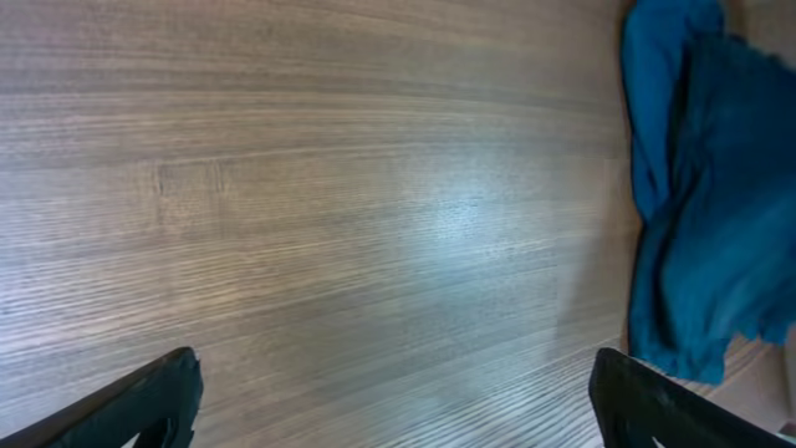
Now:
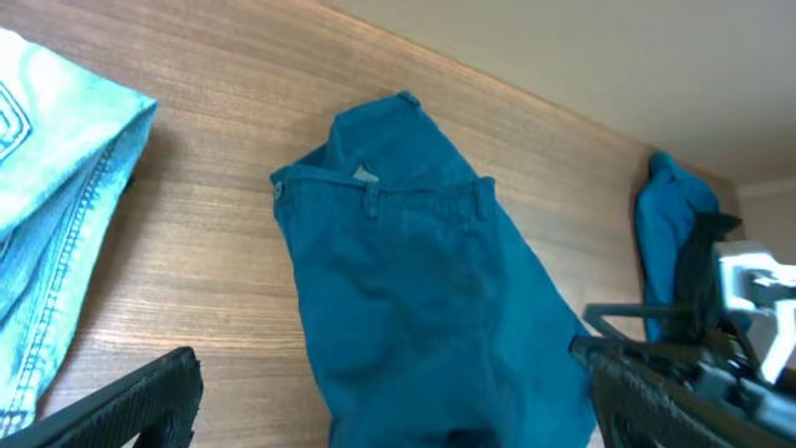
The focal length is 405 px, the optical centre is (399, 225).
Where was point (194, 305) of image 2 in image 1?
out of view
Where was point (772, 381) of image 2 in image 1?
out of view
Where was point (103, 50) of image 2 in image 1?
out of view
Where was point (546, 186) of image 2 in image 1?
[502, 21]
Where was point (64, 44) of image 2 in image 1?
out of view
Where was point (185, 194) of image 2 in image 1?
out of view
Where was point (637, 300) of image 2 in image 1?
[623, 158]
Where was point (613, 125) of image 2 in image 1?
out of view
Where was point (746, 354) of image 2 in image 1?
out of view
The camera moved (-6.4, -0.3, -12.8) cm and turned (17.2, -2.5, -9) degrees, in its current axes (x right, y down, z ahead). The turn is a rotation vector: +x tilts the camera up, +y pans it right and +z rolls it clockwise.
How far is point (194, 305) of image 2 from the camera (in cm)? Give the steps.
Match in image 1: out of view, so can't triangulate
Depth ≈ 32.3 cm
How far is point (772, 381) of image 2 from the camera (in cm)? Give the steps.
Match in image 1: out of view, so can't triangulate
Depth ≈ 24.4 cm
